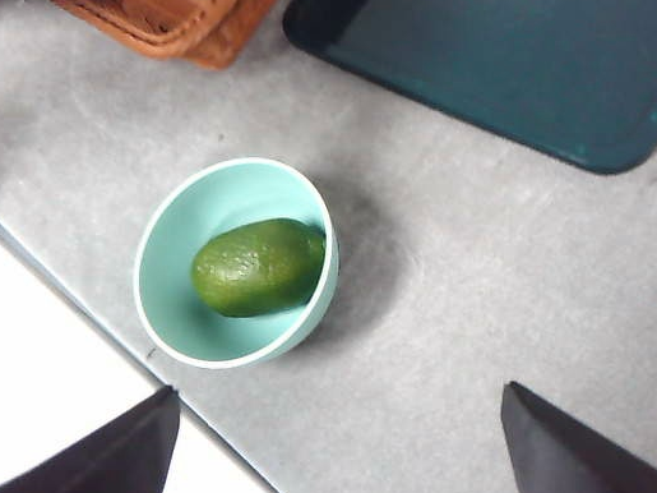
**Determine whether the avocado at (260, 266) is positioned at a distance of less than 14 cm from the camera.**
No

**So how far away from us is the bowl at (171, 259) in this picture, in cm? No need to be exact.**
34 cm

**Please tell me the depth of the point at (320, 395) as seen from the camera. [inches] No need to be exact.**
13 in

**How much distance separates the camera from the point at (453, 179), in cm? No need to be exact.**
34 cm

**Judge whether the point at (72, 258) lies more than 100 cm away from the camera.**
No

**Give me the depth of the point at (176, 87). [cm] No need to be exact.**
45 cm

